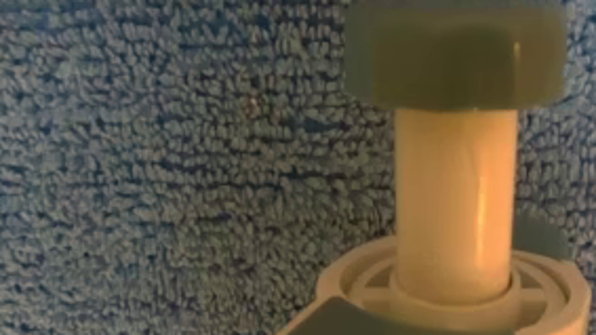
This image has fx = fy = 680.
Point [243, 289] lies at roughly eleven centimetres from the camera.
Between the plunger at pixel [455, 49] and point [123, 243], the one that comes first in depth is the plunger at pixel [455, 49].
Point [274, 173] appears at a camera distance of ten centimetres.
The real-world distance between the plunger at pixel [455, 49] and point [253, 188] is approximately five centimetres.
